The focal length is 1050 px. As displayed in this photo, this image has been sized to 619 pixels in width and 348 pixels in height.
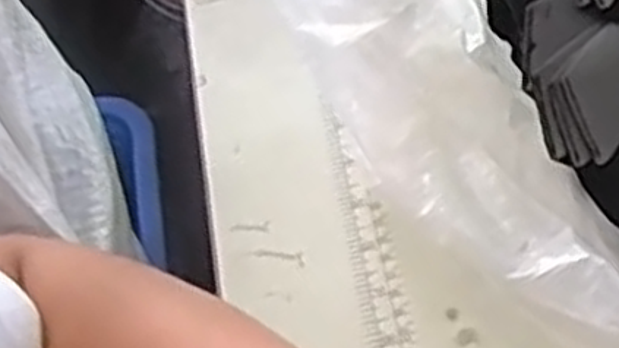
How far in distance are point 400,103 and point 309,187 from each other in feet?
0.220

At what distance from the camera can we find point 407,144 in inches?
19.50

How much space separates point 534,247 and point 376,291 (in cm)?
8.8

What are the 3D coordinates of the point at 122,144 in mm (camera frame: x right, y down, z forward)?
(-145, -24, 845)

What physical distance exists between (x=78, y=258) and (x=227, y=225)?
0.405 ft

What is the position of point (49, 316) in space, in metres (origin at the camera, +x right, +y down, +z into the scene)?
(-0.090, 0.049, 0.389)

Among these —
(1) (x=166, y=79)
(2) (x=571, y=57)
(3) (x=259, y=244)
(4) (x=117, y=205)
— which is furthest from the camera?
(1) (x=166, y=79)

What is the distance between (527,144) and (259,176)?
0.470 ft

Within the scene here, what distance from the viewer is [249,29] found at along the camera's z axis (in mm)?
600

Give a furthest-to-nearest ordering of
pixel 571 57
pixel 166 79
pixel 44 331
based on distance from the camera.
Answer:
pixel 166 79
pixel 571 57
pixel 44 331

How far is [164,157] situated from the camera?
840 mm

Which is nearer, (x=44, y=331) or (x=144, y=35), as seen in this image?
(x=44, y=331)

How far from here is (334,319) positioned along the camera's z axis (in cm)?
48.9

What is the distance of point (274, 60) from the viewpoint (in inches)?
22.88

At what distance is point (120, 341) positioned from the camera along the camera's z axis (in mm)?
368

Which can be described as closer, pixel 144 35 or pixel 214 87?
pixel 214 87

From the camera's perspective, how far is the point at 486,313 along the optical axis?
0.477 m

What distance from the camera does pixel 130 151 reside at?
84.3cm

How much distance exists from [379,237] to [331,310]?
0.151 feet

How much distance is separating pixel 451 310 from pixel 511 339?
0.030 m

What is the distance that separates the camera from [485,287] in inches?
18.80

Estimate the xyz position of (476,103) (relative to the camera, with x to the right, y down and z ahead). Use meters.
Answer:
(0.078, -0.033, 0.485)

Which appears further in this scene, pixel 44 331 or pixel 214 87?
pixel 214 87
